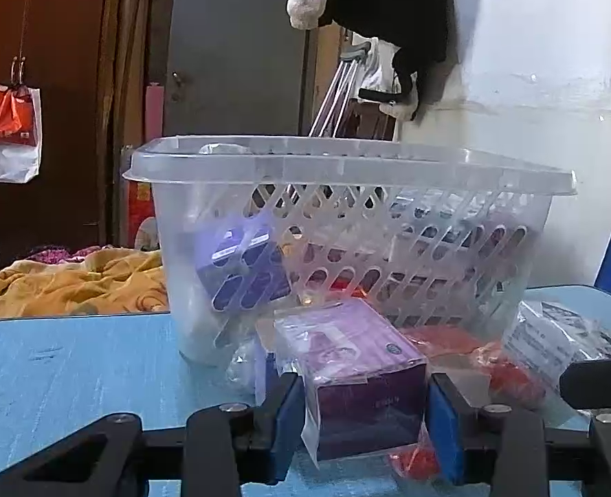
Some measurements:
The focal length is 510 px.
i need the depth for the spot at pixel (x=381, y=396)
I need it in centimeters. Around 14.4 cm.
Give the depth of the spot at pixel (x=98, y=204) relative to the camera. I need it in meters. Around 2.277 m.
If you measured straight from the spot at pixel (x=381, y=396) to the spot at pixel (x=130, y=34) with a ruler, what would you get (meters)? Around 2.693 m.
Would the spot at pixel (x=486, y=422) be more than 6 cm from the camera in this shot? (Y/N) Y.
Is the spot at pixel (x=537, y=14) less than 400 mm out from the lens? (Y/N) N.
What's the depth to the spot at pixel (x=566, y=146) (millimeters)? Around 952 mm.
